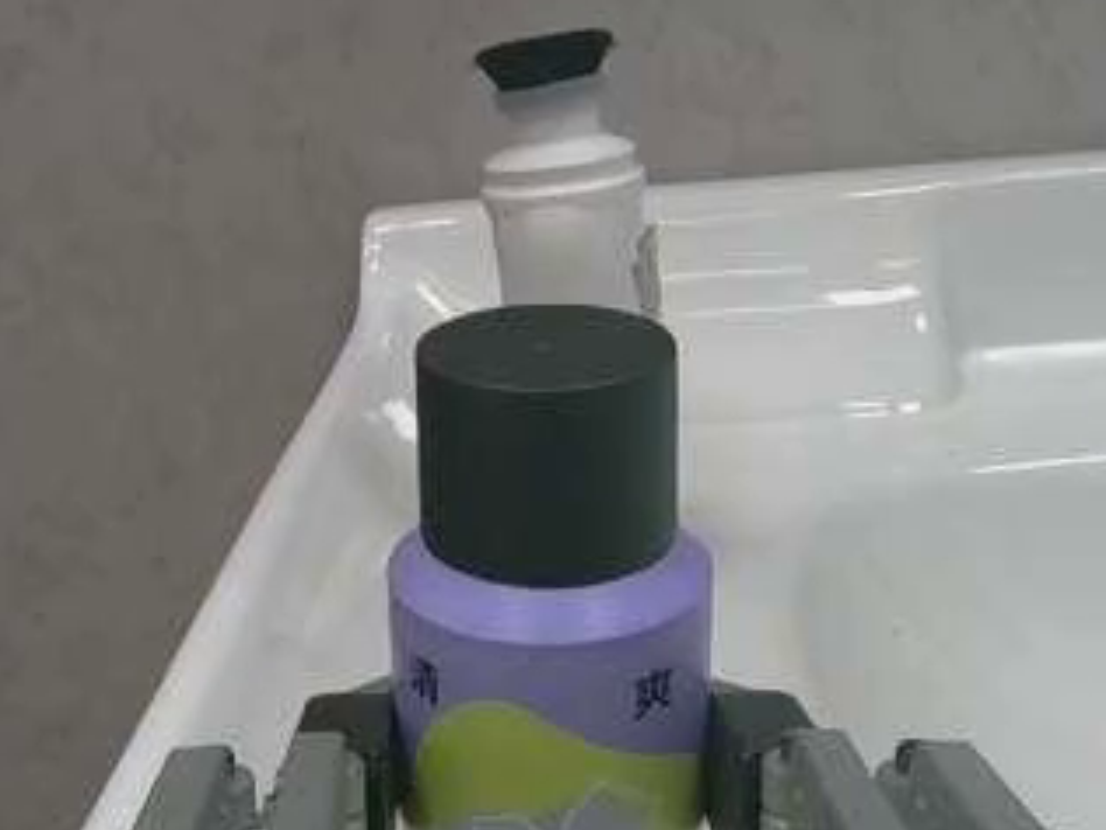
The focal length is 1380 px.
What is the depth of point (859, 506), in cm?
41.8
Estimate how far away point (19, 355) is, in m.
0.572
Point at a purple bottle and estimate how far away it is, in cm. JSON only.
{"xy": [547, 583], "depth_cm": 17.6}
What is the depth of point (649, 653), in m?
0.177
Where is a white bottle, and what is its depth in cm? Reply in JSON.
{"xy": [561, 187], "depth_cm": 31.6}
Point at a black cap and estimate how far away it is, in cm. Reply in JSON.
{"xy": [547, 404], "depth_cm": 17.0}
